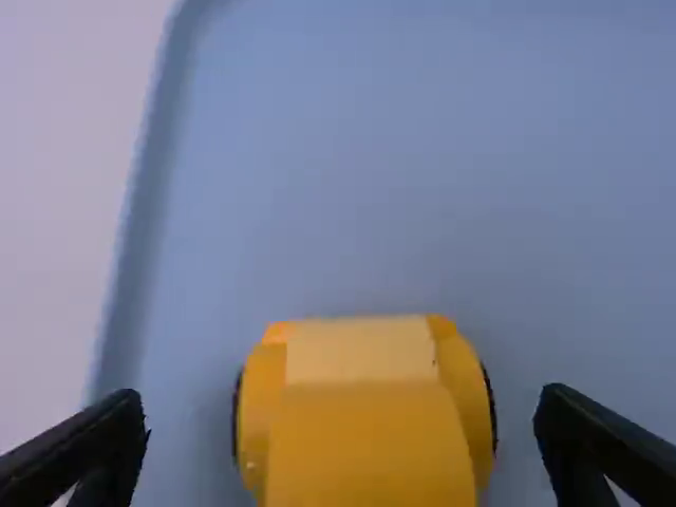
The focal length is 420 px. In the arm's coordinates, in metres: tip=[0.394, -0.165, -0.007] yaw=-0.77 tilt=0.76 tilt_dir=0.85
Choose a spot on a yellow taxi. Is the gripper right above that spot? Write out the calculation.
Yellow taxi: pixel (364, 424)
Spot straight below the gripper: (342, 410)
Gap right in the image ≈ 0.004 m
Gap up in the image ≈ -0.001 m
Image right, in the arm's axes = (cos(yaw), sin(yaw)) = (cos(-0.77), sin(-0.77)) = (0.718, -0.696)
Image up, in the arm's axes = (-sin(yaw), cos(yaw)) = (0.696, 0.718)
Move = gap right × image right + gap up × image up = 0.004 × (0.718, -0.696) + (-0.001) × (0.696, 0.718) = (0.002, -0.004) m
New position = tip + move = (0.394, -0.165) + (0.002, -0.004) = (0.396, -0.169) m
Distance to move = √(0.002² + (-0.004)²) = 0.004 m
Lined up (within 0.02 m)? 0.004 < 0.02, so yes
